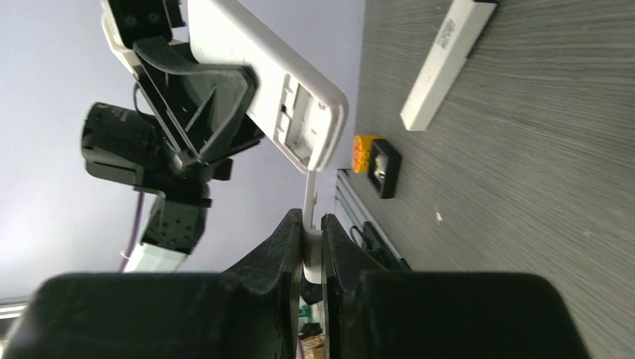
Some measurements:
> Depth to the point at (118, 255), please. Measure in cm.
73.1 cm
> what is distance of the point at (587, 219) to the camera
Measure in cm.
20.3 cm
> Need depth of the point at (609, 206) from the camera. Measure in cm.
19.0 cm
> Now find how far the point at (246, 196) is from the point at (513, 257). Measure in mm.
579 mm
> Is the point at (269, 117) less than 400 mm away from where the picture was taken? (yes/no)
yes
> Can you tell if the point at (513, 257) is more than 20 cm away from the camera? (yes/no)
yes
